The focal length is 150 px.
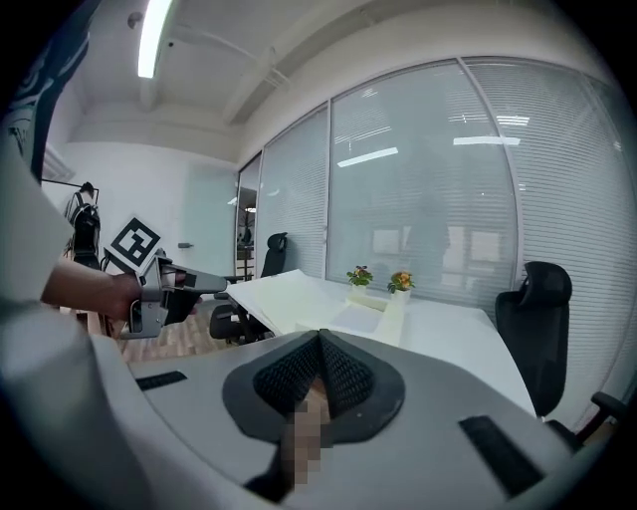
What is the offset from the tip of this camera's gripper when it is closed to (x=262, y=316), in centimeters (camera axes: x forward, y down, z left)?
(36.4, 15.7, 19.0)

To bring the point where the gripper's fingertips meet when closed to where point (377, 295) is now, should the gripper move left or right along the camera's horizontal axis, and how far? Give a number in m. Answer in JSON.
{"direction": "right", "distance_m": 0.304}

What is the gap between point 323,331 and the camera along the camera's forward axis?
104mm

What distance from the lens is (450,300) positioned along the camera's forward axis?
0.571 metres

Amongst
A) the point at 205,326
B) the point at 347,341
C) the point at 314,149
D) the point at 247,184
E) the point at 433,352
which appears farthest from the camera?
the point at 247,184

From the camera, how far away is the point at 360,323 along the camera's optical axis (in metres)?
0.444

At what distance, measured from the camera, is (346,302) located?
0.613 meters

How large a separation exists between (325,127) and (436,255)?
1243 millimetres

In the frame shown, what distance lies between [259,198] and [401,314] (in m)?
1.834

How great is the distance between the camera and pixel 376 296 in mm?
718

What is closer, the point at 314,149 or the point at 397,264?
the point at 397,264

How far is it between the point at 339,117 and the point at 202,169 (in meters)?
2.206

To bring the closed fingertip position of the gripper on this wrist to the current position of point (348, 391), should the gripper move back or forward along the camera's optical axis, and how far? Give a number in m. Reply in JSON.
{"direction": "back", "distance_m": 0.040}

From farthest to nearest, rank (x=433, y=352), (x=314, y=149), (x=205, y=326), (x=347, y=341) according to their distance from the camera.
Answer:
(x=205, y=326) > (x=314, y=149) > (x=433, y=352) > (x=347, y=341)

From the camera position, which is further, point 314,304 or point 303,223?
point 303,223

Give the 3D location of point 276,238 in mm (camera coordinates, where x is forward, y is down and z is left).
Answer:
(1212, -130, 365)

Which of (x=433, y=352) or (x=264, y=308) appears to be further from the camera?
(x=264, y=308)

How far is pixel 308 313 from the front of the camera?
0.489m

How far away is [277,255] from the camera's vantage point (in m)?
1.196

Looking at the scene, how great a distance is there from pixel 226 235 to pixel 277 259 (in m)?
1.620

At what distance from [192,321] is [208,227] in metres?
1.384

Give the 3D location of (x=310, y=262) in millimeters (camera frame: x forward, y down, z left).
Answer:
(1157, 64, 80)

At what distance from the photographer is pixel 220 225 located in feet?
7.010

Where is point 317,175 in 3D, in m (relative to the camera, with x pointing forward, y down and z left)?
(1.100, -0.614, 0.026)

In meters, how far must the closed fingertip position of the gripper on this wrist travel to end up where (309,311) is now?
0.423

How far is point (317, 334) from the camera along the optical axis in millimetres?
102

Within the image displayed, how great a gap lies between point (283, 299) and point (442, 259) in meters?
0.731
